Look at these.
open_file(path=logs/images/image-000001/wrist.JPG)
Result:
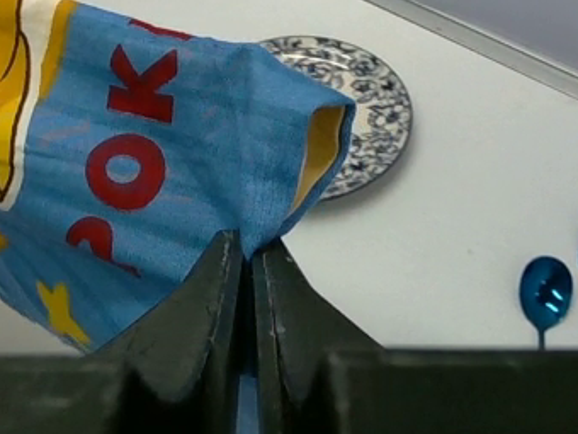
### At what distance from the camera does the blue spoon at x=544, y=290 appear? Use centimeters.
54.0 centimeters

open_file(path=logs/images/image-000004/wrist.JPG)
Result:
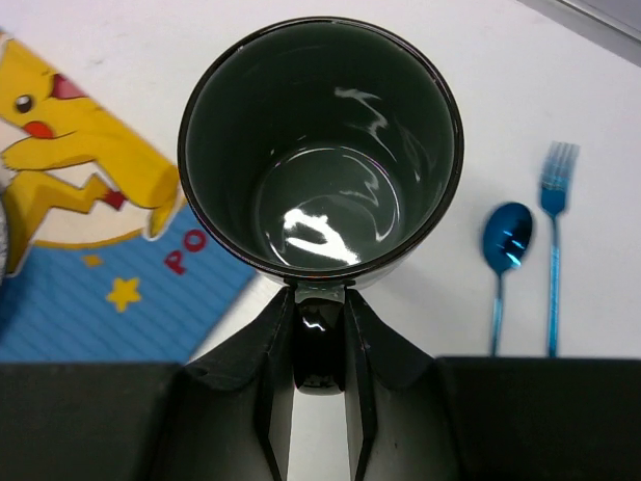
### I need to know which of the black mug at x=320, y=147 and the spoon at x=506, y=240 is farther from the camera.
the spoon

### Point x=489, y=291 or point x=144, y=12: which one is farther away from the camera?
point x=144, y=12

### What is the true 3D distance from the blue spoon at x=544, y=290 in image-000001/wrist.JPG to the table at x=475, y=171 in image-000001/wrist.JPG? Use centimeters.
13.2 centimeters

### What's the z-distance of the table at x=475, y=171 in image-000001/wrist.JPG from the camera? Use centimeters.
62.3 centimeters

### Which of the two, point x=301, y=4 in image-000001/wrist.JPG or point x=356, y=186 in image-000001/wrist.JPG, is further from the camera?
point x=301, y=4 in image-000001/wrist.JPG

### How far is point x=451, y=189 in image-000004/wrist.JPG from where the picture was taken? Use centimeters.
12.1 centimeters

